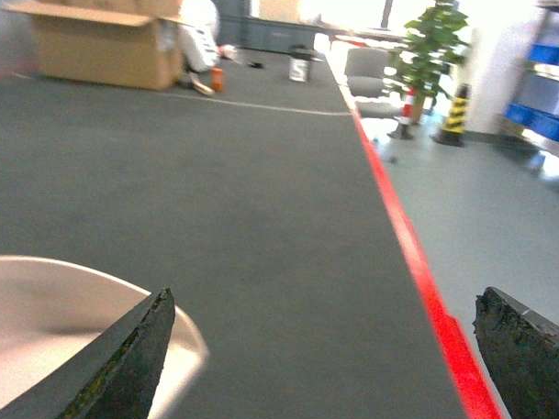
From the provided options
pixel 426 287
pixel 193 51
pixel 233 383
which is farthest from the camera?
pixel 193 51

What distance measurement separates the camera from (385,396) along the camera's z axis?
1.207 feet

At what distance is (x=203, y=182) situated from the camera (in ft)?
2.55

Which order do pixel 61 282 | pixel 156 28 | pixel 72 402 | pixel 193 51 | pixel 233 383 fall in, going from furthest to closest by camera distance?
pixel 193 51 → pixel 156 28 → pixel 233 383 → pixel 61 282 → pixel 72 402

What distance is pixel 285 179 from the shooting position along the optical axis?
830mm

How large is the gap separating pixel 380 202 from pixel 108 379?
0.75m

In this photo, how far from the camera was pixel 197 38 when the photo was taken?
178.7 centimetres

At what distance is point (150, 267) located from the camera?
521 mm

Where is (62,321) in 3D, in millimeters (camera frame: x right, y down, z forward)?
(-144, 75, 245)

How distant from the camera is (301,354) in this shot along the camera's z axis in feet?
1.33

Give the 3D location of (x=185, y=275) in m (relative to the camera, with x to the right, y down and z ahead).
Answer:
(-0.130, 0.092, 0.513)

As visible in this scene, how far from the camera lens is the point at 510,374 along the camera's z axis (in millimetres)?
80

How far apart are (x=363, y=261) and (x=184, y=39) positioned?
1553mm

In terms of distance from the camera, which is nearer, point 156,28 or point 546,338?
point 546,338

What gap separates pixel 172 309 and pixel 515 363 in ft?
0.28

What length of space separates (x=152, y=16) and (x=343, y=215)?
1.07 meters

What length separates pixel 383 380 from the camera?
1.265 ft

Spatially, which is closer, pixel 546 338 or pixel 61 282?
pixel 546 338

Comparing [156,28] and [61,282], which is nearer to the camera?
[61,282]

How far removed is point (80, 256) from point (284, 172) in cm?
47.0

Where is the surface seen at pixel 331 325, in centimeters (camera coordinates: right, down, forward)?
(6.5, 14.4, 45.1)

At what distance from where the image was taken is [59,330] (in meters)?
0.25
